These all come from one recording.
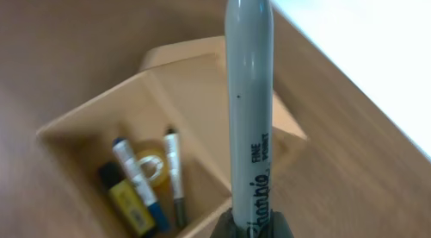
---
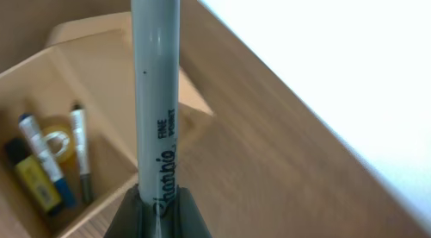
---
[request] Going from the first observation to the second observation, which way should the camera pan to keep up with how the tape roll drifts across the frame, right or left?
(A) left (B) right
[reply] (A)
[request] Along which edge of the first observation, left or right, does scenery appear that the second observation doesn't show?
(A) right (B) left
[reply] (B)
